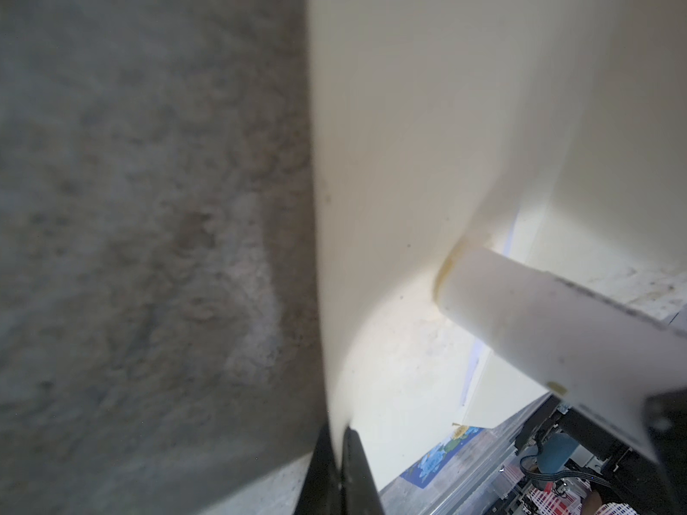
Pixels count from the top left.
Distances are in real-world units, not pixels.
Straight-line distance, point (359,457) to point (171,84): 84 mm.
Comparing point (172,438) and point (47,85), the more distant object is point (172,438).
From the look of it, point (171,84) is 35 mm from the camera.
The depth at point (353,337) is 77 mm.
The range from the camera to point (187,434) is 59 mm.
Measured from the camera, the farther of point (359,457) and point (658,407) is point (359,457).
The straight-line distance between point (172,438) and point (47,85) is 59 mm.
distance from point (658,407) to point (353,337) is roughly 59 mm
